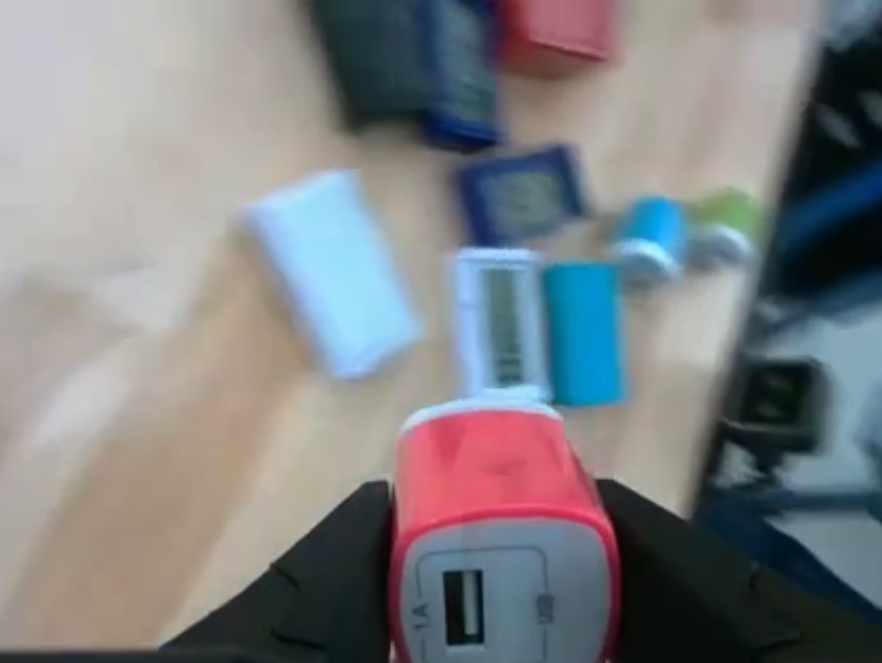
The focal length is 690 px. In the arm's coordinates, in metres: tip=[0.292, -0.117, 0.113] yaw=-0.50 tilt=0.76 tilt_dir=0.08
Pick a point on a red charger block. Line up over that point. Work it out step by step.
Red charger block: pixel (496, 554)
Spot straight below the gripper: (207, 462)
Error right in the image ≈ -0.020 m, ignoring height (the point only appears right of the landing spot because of the viewpoint)
Error up in the image ≈ -0.002 m
Image right, in the arm's axes = (cos(yaw), sin(yaw)) = (cos(-0.50), sin(-0.50)) = (0.878, -0.479)
Image up, in the arm's axes = (-sin(yaw), cos(yaw)) = (0.479, 0.878)
Move = error right * image right + error up * image up = -0.020 * (0.878, -0.479) + (-0.002) * (0.479, 0.878) = (-0.019, 0.008) m
New position = tip + move = (0.292, -0.117) + (-0.019, 0.008) = (0.273, -0.109) m
Distance to move = sqrt((-0.019)^2 + 0.008^2) = 0.021 m
Lined up before the move (within 0.02 m)? 0.021 >= 0.02, so no
